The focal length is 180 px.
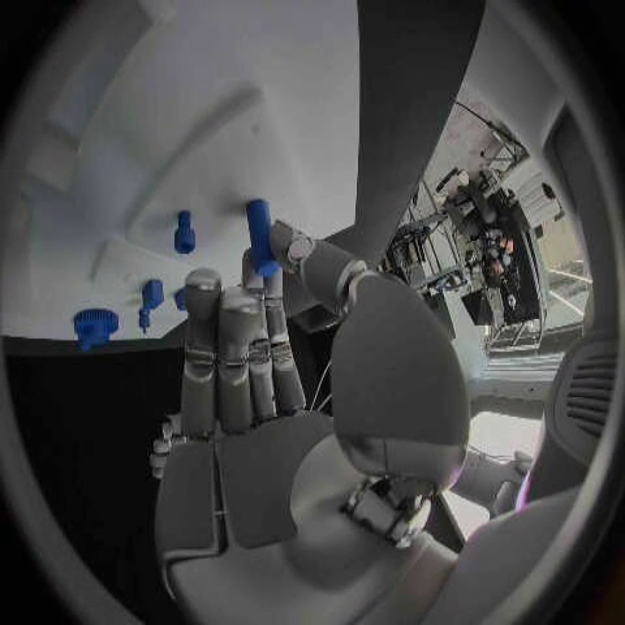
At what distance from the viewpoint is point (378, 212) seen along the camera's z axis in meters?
0.205

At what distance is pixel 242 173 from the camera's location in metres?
0.088

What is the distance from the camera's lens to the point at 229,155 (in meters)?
0.074

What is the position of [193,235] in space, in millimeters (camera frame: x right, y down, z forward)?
(-69, -38, 90)

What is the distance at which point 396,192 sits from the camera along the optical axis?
17.2cm

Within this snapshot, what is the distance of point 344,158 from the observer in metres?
0.108

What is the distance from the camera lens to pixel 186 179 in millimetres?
72

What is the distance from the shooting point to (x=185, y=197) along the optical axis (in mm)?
81

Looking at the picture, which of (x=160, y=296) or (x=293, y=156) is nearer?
(x=293, y=156)

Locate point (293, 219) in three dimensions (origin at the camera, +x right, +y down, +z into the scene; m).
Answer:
(-0.013, -0.069, 0.154)

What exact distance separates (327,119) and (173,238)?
12.3 centimetres

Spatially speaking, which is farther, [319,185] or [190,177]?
[319,185]

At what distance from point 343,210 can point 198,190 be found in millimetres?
139

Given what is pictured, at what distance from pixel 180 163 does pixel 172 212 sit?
0.032m

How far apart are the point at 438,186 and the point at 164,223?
96.05 inches

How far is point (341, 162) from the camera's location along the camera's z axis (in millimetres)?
111

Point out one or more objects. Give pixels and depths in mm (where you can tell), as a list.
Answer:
- board (195, 119)
- blue peg (259, 233): 107 mm

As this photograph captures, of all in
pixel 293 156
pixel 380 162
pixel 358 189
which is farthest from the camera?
pixel 358 189
